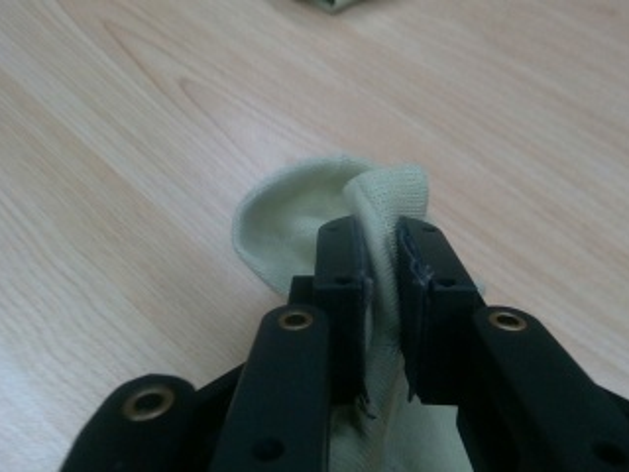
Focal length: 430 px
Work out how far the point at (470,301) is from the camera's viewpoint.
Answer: Maybe 0.073 m.
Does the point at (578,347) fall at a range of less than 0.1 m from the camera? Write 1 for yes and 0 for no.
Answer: 0
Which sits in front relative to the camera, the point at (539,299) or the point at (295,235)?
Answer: The closer one is the point at (295,235).
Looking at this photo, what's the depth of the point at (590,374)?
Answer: Close to 0.130 m.
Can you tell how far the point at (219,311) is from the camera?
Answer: It's roughly 0.130 m from the lens.
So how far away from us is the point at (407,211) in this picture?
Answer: Roughly 0.115 m from the viewpoint.
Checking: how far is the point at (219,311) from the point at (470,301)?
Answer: I get 0.080 m.
